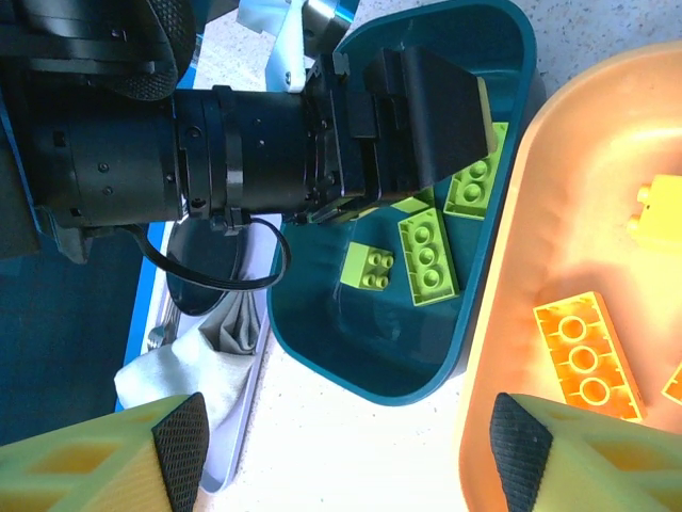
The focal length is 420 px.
From one end to the other, the green lego at (x=432, y=277) is roughly 2.5 in.
A gripper closing on the green lego at (x=432, y=277) needs an opening of about 1.3 in.
The estimated depth of the orange tray at (x=598, y=143) from the camera is 9.0 in.
